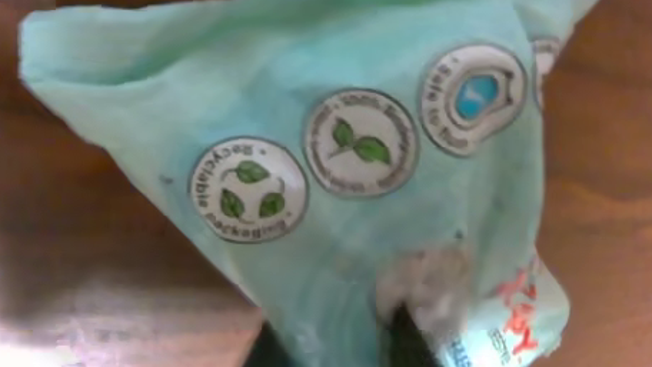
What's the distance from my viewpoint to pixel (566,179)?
0.141m from the camera.

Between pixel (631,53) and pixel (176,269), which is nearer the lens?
Pixel (176,269), it seems.

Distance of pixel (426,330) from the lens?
Roughly 0.081m from the viewpoint.

